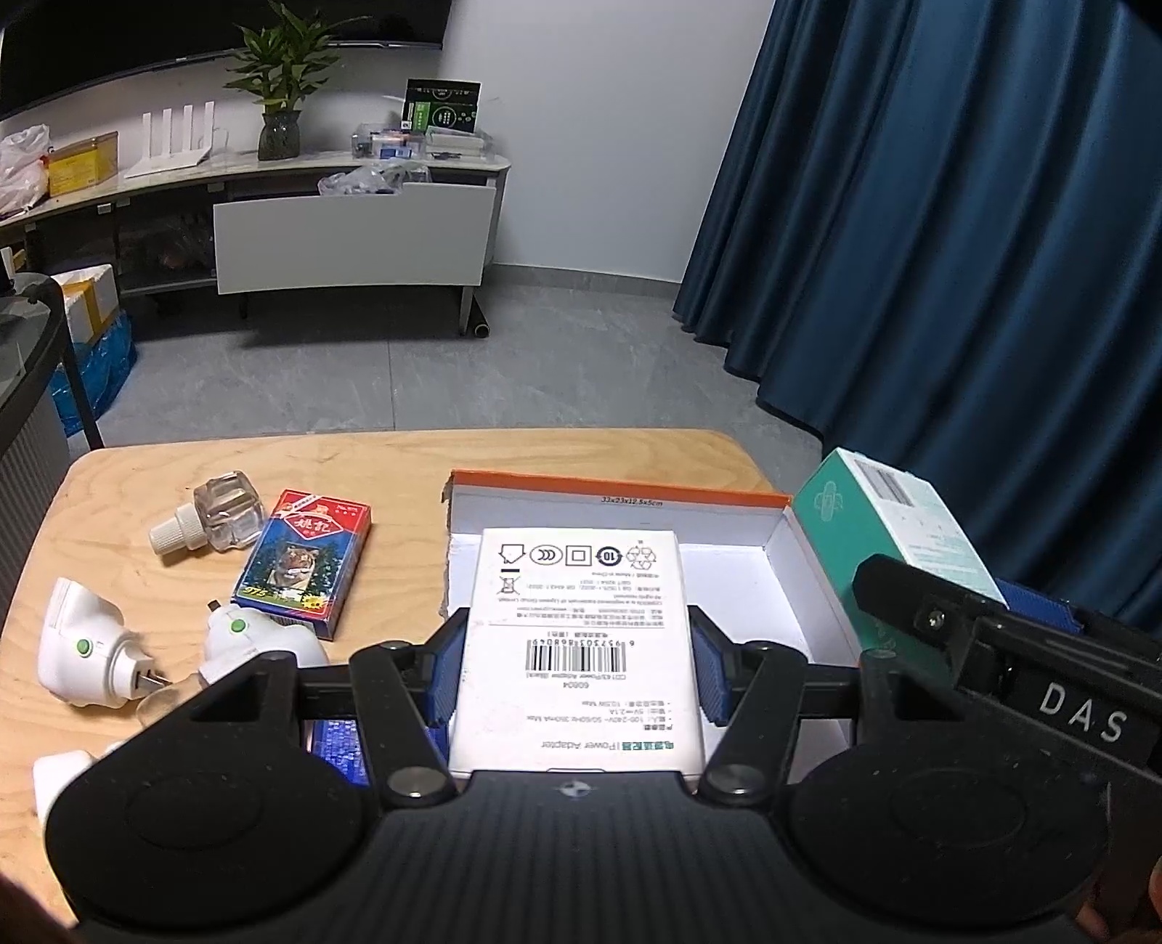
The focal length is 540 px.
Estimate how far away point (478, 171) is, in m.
1.022
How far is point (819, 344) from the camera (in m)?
1.210
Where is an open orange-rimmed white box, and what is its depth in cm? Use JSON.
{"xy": [734, 560], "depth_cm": 35.7}
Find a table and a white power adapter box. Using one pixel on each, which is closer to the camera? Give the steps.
Table: at (131, 509), depth ≈ 27.1 cm
White power adapter box: at (578, 625), depth ≈ 13.1 cm
Comparison: 13.1 < 27.1
Answer: white power adapter box
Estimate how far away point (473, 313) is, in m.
1.357
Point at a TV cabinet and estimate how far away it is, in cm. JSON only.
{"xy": [349, 240], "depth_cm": 95.4}
